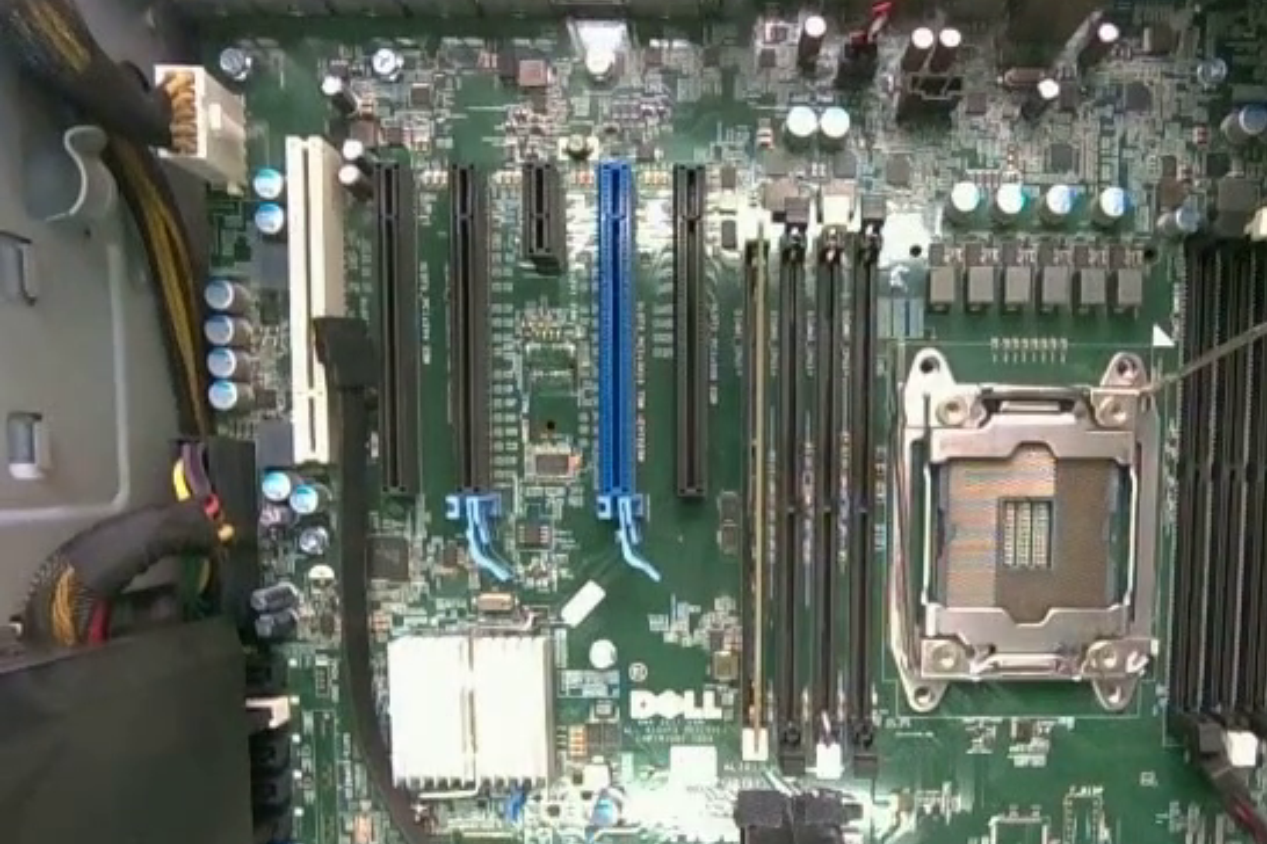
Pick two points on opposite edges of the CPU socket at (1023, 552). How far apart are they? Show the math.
Actual size ≈ 8.3 cm
Endpoints: (1022, 677), (1026, 384)
Size in pixels = √((1026 - 1022)² + (677 - 384)²) = 293 px
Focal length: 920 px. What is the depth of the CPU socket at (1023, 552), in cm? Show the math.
Distance from the camera = focal length · actual size / size in pixels = 920 · 8.3 / 293 = 26.1 cm
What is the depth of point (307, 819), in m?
0.269
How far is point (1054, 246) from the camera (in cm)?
25.7
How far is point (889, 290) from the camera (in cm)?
25.8
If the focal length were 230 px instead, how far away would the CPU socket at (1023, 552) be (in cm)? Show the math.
Distance from the camera = focal length · actual size / size in pixels = 230 · 8.3 / 293 = 6.5 cm
